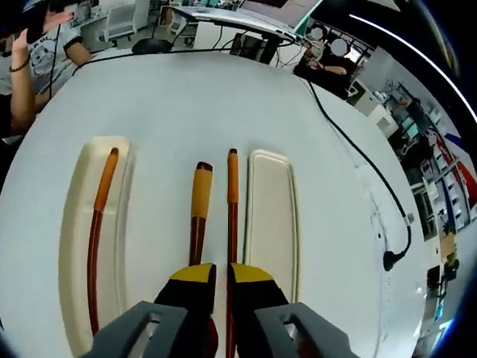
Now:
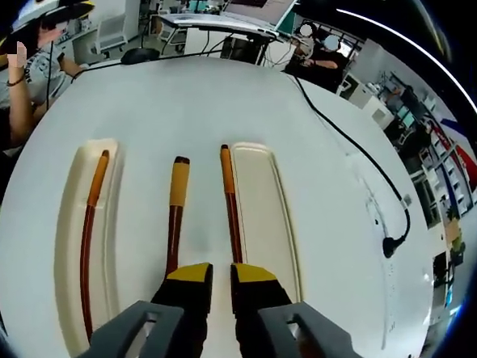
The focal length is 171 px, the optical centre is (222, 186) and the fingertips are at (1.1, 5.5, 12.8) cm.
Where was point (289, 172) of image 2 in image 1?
[303, 183]
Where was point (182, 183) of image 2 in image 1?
[204, 192]
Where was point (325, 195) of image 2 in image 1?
[334, 207]
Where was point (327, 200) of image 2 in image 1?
[335, 212]
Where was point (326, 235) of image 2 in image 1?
[331, 246]
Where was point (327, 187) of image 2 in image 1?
[336, 200]
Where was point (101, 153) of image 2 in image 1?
[110, 151]
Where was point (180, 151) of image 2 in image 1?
[195, 154]
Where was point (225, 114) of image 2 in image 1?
[241, 117]
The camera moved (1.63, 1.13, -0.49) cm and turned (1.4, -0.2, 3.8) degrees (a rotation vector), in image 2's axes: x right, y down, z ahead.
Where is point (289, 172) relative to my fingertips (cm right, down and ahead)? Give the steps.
Match in image 1: (303, 183)
Lens distortion: too large to triangulate
Depth by eye: about 19.5 cm
Right of the camera: about 8.1 cm
Down from the camera: about -1.7 cm
From the fingertips = (right, down, depth) - fingertips = (8.1, -1.7, 19.5) - (1.1, 5.5, 12.8) = (7.0, -7.2, 6.7) cm
Between the fingers? no
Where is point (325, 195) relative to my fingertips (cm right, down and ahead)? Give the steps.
Match in image 1: (334, 207)
Lens distortion: too large to triangulate
Depth by eye: about 19.1 cm
Right of the camera: about 13.2 cm
Down from the camera: about 1.1 cm
From the fingertips = (right, down, depth) - fingertips = (13.2, 1.1, 19.1) - (1.1, 5.5, 12.8) = (12.1, -4.4, 6.3) cm
Between the fingers? no
